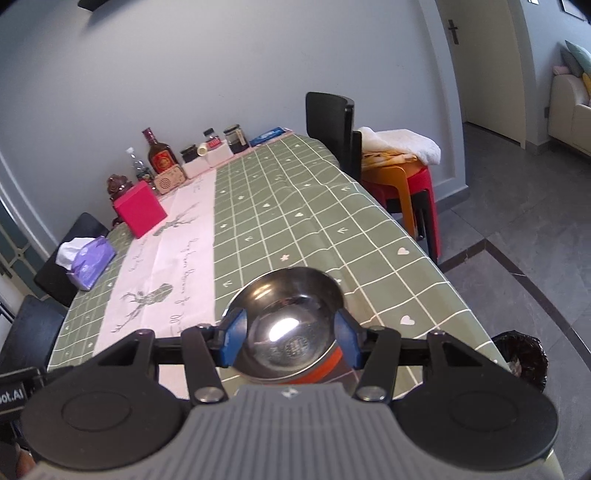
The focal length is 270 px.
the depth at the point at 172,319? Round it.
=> About 41 cm from the camera.
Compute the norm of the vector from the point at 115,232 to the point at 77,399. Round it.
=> Around 103 cm, point to point.
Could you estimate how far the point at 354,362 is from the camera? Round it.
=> It's roughly 9 cm from the lens.
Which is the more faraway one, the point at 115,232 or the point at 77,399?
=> The more distant is the point at 115,232.
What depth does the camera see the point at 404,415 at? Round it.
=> Its depth is about 5 cm.
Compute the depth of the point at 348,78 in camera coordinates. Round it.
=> I'd estimate 96 cm.
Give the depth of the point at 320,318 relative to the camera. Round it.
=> It's 26 cm away.
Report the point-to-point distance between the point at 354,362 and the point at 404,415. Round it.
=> Looks like 4 cm.
